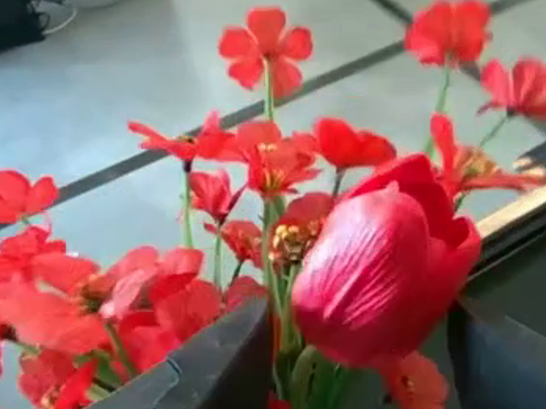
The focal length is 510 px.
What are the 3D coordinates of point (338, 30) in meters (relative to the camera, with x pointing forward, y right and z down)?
(2.314, 0.299, -0.779)

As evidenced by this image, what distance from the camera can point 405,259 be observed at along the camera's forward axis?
0.094 m

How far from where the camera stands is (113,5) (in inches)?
106.61

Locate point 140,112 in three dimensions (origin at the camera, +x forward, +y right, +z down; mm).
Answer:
(2120, -523, -367)

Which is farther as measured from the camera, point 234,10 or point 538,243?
point 234,10

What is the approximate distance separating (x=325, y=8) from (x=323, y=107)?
694 mm

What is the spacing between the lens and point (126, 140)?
2.023 meters

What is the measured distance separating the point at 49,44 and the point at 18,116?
521mm

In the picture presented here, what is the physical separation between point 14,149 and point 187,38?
2.931ft

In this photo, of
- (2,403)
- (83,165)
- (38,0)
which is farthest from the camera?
(38,0)

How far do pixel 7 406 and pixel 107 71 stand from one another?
1469mm

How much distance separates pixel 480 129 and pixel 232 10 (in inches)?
53.66

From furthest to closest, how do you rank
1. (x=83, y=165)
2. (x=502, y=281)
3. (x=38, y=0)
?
(x=38, y=0) → (x=83, y=165) → (x=502, y=281)

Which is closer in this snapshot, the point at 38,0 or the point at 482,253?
the point at 482,253

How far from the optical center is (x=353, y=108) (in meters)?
1.978

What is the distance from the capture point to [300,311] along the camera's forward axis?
10.3cm

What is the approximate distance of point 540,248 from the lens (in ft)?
1.514

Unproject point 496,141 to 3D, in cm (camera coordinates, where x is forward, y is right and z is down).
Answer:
(176.4, 80.1, -22.4)

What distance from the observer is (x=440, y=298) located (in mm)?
98

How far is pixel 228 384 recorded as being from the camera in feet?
0.225

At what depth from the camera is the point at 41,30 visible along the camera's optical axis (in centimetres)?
260.1

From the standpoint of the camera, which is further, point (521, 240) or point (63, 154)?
point (63, 154)
